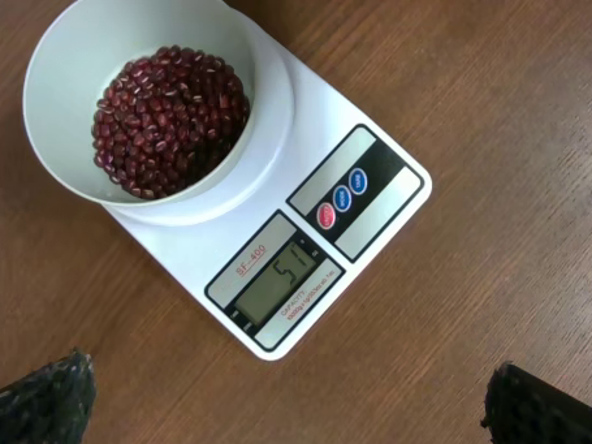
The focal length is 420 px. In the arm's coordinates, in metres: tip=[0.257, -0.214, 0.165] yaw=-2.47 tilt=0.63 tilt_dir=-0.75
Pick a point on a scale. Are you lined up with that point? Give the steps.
Scale: at (266, 242)
Going straight down, the gripper lands at: (324, 335)
Error right in the image ≈ -0.034 m
Error up in the image ≈ 0.055 m
Image right, in the arm's axes = (cos(yaw), sin(yaw)) = (cos(-2.47), sin(-2.47)) = (-0.783, -0.622)
Image up, in the arm's axes = (-sin(yaw), cos(yaw)) = (0.622, -0.783)
Move = error right × image right + error up × image up = -0.034 × (-0.783, -0.622) + 0.055 × (0.622, -0.783) = (0.061, -0.022) m
New position = tip + move = (0.257, -0.214) + (0.061, -0.022) = (0.318, -0.236) m
Length of the move = √(0.061² + (-0.022)²) = 0.065 m
Lined up (within 0.02 m)? 0.065 ≥ 0.02, so no
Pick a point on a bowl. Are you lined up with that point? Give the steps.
Bowl: at (104, 33)
Going straight down, the gripper lands at: (324, 335)
Error right in the image ≈ -0.118 m
Error up in the image ≈ 0.164 m
Image right, in the arm's axes = (cos(yaw), sin(yaw)) = (cos(-2.47), sin(-2.47)) = (-0.783, -0.622)
Image up, in the arm's axes = (-sin(yaw), cos(yaw)) = (0.622, -0.783)
Move = error right × image right + error up × image up = -0.118 × (-0.783, -0.622) + 0.164 × (0.622, -0.783) = (0.194, -0.055) m
New position = tip + move = (0.257, -0.214) + (0.194, -0.055) = (0.451, -0.269) m
Length of the move = √(0.194² + (-0.055)²) = 0.202 m
Lined up (within 0.02 m)? 0.202 ≥ 0.02, so no
